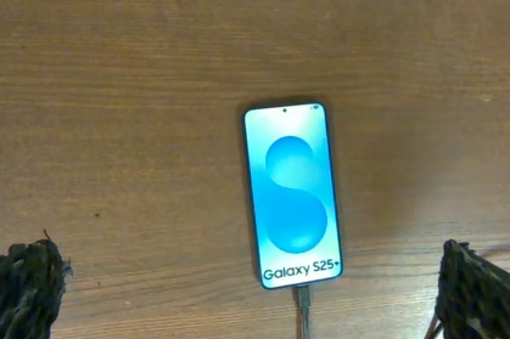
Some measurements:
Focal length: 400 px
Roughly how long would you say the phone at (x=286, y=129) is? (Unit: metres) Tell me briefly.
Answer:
About 0.16 meters, I think.
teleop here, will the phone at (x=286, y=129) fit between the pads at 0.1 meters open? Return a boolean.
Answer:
true
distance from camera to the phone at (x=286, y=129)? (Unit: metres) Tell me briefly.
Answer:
Roughly 0.35 meters from the viewpoint.
